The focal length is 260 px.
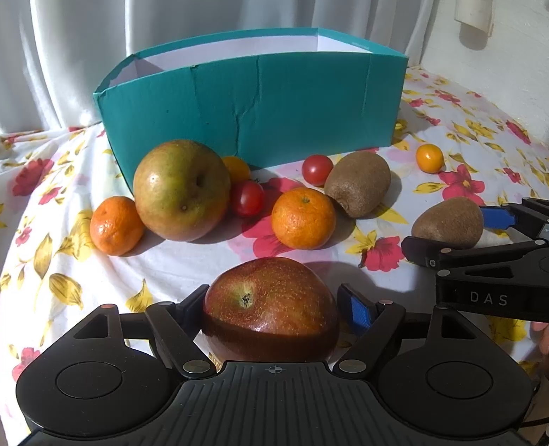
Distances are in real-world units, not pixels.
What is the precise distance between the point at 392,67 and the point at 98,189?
0.325 metres

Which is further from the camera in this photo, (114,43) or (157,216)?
(114,43)

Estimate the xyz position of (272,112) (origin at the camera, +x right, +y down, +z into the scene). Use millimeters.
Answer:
(-2, -93, 209)

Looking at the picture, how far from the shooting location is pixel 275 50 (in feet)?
1.139

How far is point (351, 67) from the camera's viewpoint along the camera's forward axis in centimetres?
19.9

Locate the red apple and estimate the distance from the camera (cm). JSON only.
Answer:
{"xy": [270, 307], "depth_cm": 9.8}

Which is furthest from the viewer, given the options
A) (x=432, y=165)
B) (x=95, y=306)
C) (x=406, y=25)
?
(x=406, y=25)

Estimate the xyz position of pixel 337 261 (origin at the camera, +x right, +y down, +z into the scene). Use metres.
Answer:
(0.044, 0.027, 0.179)

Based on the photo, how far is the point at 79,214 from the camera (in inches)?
8.22

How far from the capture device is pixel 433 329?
73 mm

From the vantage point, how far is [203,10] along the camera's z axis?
0.324 metres

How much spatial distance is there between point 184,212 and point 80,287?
112 mm

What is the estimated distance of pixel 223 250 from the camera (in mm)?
187

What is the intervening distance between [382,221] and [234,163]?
13.1cm

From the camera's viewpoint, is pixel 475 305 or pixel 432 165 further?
pixel 432 165

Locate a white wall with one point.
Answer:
[513, 64]

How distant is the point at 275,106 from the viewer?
0.207 metres

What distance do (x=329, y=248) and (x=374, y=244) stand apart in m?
0.035

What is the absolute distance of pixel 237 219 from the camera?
206mm
